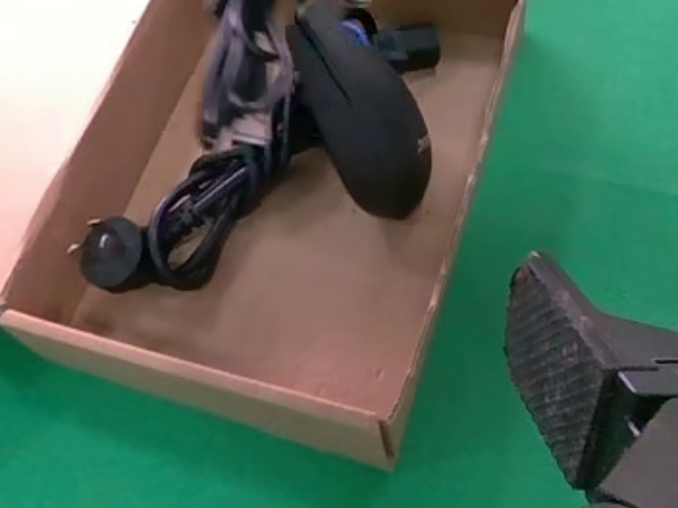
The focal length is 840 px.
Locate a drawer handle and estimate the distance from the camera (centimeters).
I don't see the drawer handle anywhere in the frame.
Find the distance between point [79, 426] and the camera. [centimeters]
37.7cm
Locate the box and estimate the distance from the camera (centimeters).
[199, 372], 33.7cm
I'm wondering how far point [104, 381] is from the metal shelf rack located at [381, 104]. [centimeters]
I can't answer that: there isn't a metal shelf rack in the photo.
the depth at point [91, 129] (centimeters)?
40.2cm
